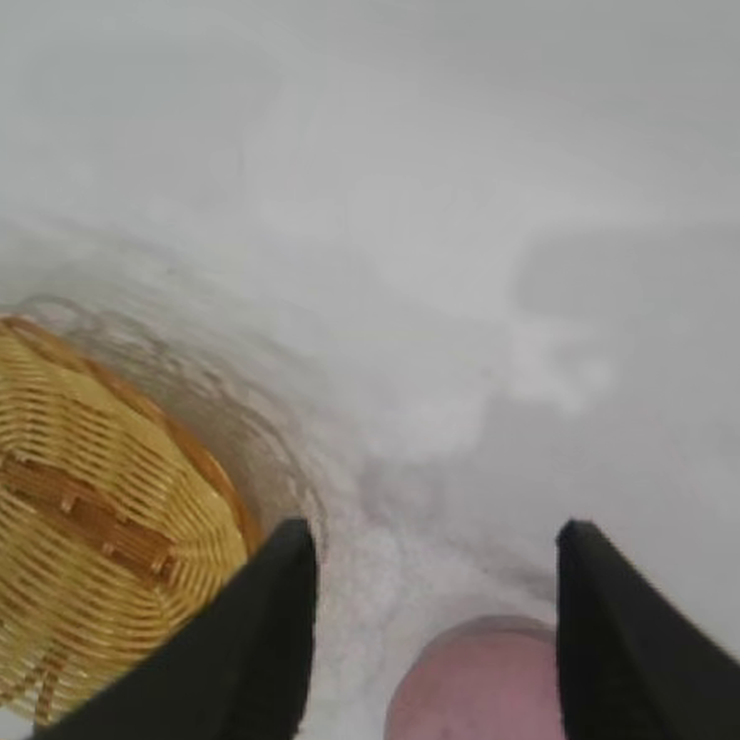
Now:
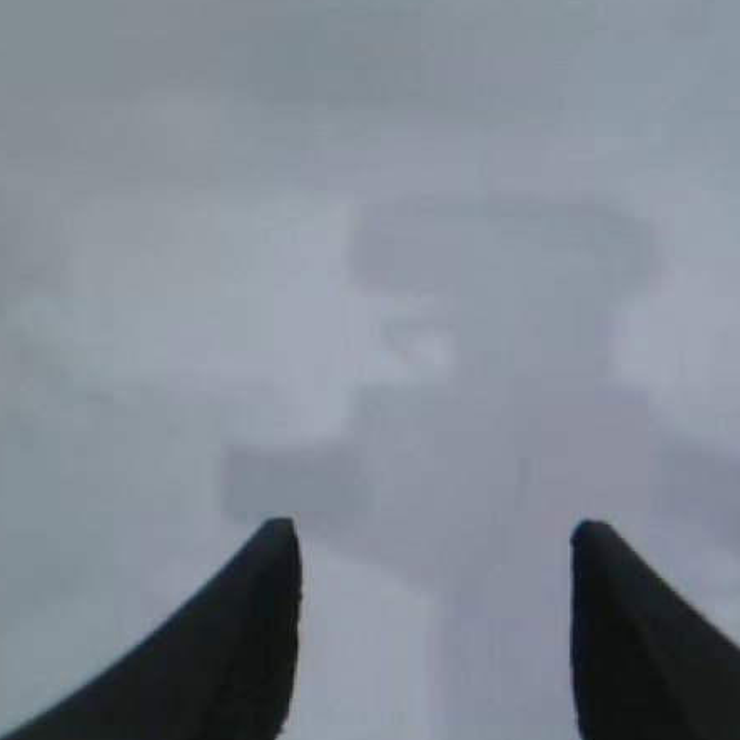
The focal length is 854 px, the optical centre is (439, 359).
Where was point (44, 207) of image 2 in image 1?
[537, 531]
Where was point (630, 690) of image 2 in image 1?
on the gripper
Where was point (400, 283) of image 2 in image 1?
out of view
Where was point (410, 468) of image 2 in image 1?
out of view
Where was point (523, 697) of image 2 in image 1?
out of view
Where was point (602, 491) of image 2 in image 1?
out of view
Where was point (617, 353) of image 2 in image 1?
out of view
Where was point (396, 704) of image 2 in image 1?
out of view
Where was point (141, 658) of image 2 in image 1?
on the gripper
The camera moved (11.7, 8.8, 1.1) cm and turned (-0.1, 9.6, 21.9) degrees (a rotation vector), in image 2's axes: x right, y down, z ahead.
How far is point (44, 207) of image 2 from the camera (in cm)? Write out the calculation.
In image 1: (537, 531)
Lens distortion: small
Without the rotation = (537, 531) rotated by (0.1, -9.6, -21.9) degrees = (453, 506)
Disparity in x = 453 − 44 = 409 px
Pixels from centre = 453 − 439 = 14 px
Depth = (focal length × move right − pixels from centre × move ahead) / disparity = (854 × 11.7 − 14 × 1.1) / 409 = (9991.8 − 15.4) / 409 = 9976.4 / 409 = 24.4 cm
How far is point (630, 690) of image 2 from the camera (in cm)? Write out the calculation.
In image 1: it moves with the camera, so can't triangulate
Estimated depth ≈ 9.3 cm
